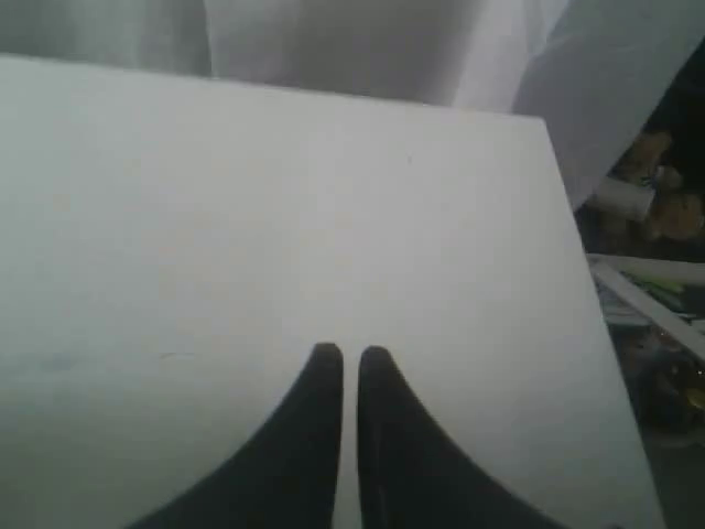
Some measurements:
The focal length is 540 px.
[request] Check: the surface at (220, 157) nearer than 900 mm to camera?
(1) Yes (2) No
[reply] (1) Yes
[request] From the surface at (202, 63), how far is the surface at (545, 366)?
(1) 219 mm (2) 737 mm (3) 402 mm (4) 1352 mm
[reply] (3) 402 mm
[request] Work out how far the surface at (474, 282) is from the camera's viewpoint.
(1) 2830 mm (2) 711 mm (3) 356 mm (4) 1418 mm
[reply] (3) 356 mm
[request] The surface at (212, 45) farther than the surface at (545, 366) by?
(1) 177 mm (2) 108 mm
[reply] (1) 177 mm
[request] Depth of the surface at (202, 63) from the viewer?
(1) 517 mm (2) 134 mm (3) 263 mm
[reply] (1) 517 mm
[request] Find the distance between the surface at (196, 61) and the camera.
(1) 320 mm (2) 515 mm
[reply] (2) 515 mm
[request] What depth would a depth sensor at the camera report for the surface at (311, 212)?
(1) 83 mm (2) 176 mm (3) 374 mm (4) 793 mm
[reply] (3) 374 mm
